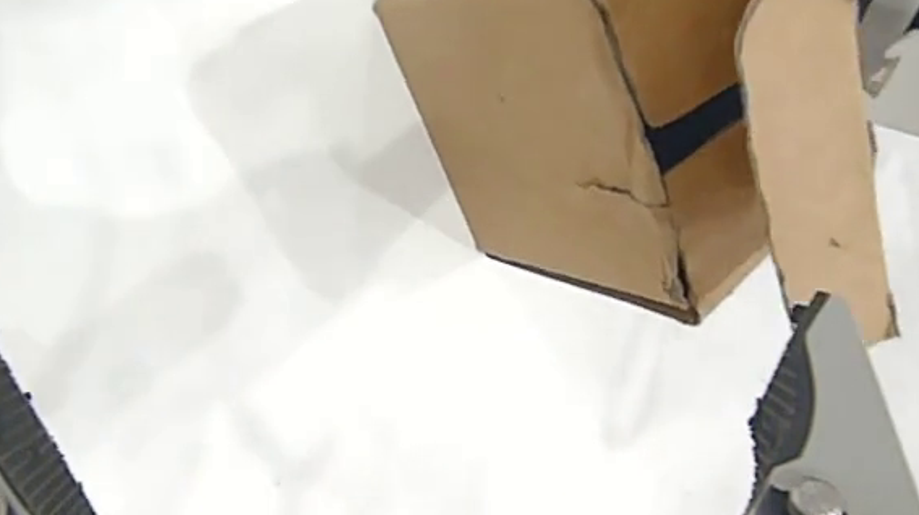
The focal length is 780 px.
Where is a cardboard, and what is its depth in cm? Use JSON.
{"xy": [566, 57], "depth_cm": 16.0}
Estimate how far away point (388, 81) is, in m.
0.211
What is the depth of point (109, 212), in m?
0.179
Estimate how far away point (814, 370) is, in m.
0.102
